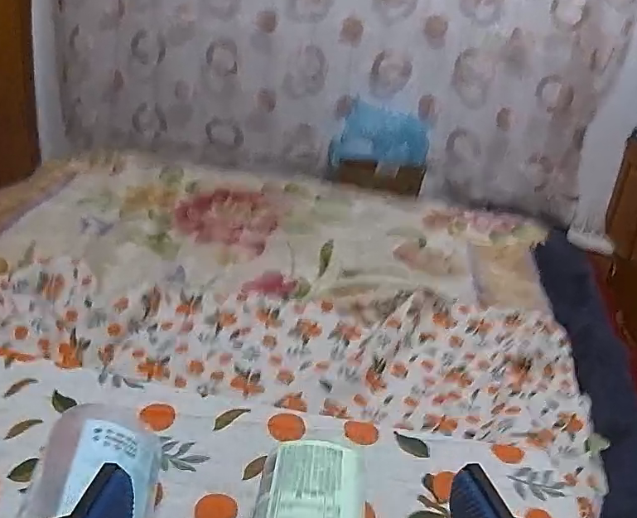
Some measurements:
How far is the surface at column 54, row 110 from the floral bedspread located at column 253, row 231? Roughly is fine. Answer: 5 ft
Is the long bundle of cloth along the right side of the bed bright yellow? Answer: No, it's dark navy blue.
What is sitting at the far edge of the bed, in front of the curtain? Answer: It is a brown box with a crinkled blue plastic bag on top.
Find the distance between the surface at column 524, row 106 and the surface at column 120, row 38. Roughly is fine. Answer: 5 ft
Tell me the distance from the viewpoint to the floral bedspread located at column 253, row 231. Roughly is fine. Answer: 4 ft
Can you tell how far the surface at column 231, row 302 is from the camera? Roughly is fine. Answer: 3 ft
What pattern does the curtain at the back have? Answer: Rings and round dots
